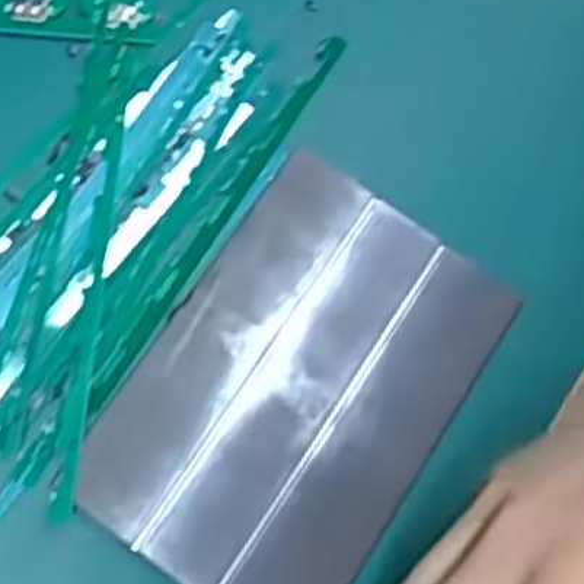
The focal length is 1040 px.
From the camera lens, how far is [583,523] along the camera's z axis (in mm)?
270

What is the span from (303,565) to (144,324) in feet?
0.315

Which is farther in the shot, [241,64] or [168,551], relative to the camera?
[241,64]

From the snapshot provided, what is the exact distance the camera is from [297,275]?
375 millimetres

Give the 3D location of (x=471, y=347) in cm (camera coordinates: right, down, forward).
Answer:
(6.3, 1.9, 38.0)

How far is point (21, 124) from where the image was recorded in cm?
37.7

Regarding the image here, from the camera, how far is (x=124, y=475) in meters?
0.354

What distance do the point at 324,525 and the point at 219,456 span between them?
0.042 meters

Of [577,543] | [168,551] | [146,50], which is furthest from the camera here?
[146,50]

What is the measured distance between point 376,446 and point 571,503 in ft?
0.344

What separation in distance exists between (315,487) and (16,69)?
0.186m

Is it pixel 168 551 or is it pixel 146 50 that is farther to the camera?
pixel 146 50

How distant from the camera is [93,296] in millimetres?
363

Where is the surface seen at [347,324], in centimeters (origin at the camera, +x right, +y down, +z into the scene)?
(1.9, 1.1, 37.3)

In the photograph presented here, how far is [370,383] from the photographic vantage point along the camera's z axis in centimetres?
37.3

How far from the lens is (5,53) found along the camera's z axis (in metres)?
0.377

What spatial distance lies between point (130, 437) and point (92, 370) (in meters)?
0.026

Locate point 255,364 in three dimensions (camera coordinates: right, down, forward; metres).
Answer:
(-0.013, 0.025, 0.366)

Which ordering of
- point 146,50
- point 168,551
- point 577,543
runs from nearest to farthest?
1. point 577,543
2. point 168,551
3. point 146,50

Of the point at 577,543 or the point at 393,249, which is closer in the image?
the point at 577,543

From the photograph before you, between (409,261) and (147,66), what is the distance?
12.2cm

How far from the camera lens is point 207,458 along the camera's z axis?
1.176 feet

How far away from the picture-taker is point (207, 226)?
37.8 centimetres
